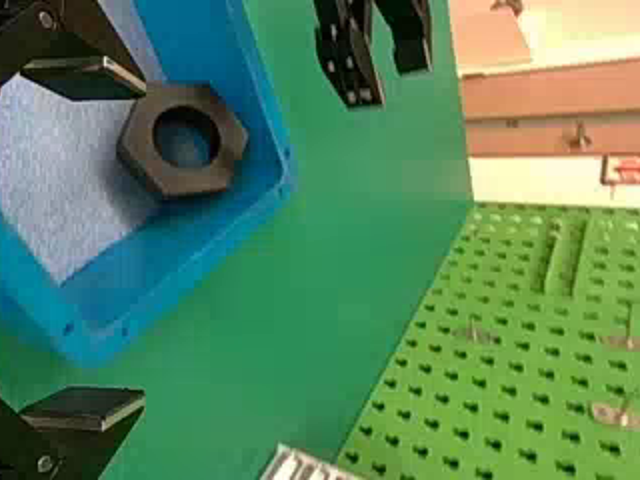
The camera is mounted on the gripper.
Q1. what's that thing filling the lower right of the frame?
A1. A green perforated board

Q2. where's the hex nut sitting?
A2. The hex nut is inside the blue bin.

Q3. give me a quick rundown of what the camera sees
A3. A dark hex nut in a blue bin on a green surface, with black gripper fingers at the edges and a green perforated board at the lower right.

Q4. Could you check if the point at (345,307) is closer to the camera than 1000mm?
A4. yes

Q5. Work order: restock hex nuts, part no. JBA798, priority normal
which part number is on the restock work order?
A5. JBA798

